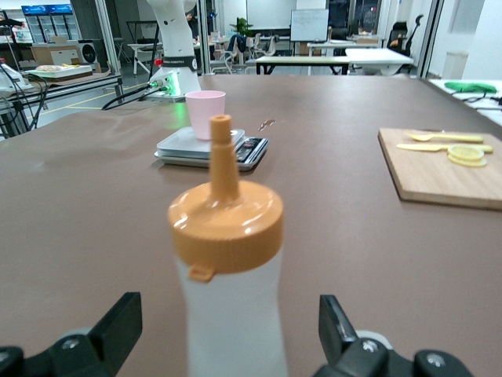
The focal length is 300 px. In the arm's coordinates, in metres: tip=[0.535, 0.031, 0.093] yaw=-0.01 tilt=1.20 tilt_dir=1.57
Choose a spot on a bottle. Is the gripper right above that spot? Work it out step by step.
Bottle: pixel (225, 221)
Where the gripper would land: (232, 300)
Error right in the picture ≈ 0.002 m
Error up in the picture ≈ -0.015 m (measured in the arm's xy plane; from this camera angle, the point appears above the landing spot)
Picture right, in the arm's axes = (cos(yaw), sin(yaw)) = (cos(-0.01), sin(-0.01)) = (1.000, -0.010)
Picture up, in the arm's axes = (-sin(yaw), cos(yaw)) = (0.010, 1.000)
Move = error right · picture right + error up · picture up = 0.002 · (1.000, -0.010) + (-0.015) · (0.010, 1.000) = (0.002, -0.015) m
Target = tip + move = (0.535, 0.031) + (0.002, -0.015) = (0.537, 0.016) m
Length of the move = √(0.002² + (-0.015)²) = 0.015 m
Lined up (within 0.02 m)? 0.015 < 0.02, so yes
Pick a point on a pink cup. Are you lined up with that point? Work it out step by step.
Pink cup: pixel (205, 104)
Where the gripper would land: (232, 300)
Error right in the picture ≈ -0.070 m
Error up in the picture ≈ 0.442 m
Picture right, in the arm's axes = (cos(yaw), sin(yaw)) = (cos(-0.01), sin(-0.01)) = (1.000, -0.010)
Picture up, in the arm's axes = (-sin(yaw), cos(yaw)) = (0.010, 1.000)
Move = error right · picture right + error up · picture up = -0.070 · (1.000, -0.010) + 0.442 · (0.010, 1.000) = (-0.066, 0.443) m
Target = tip + move = (0.535, 0.031) + (-0.066, 0.443) = (0.469, 0.474) m
Length of the move = √((-0.066)² + 0.443²) = 0.448 m
Lined up (within 0.02 m)? 0.448 ≥ 0.02, so no
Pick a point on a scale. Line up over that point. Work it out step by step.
Scale: pixel (182, 148)
Where the gripper would land: (232, 300)
Error right in the picture ≈ -0.116 m
Error up in the picture ≈ 0.414 m
Picture right, in the arm's axes = (cos(yaw), sin(yaw)) = (cos(-0.01), sin(-0.01)) = (1.000, -0.010)
Picture up, in the arm's axes = (-sin(yaw), cos(yaw)) = (0.010, 1.000)
Move = error right · picture right + error up · picture up = -0.116 · (1.000, -0.010) + 0.414 · (0.010, 1.000) = (-0.112, 0.415) m
Target = tip + move = (0.535, 0.031) + (-0.112, 0.415) = (0.423, 0.446) m
Length of the move = √((-0.112)² + 0.415²) = 0.430 m
Lined up before the move (within 0.02 m)? 0.430 ≥ 0.02, so no
